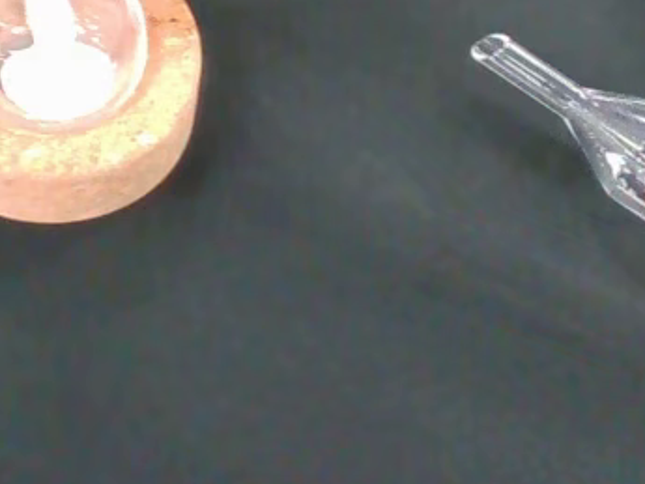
depth excess of the spot at (x=300, y=17) over the round-bottom flask at (x=109, y=12): 5.8 cm
distance the round-bottom flask at (x=109, y=12) to the spot at (x=300, y=17): 7.6 cm
the spot at (x=561, y=290) camera range: 33.5 cm
Distance (the spot at (x=401, y=337), the spot at (x=367, y=402)): 2.1 cm
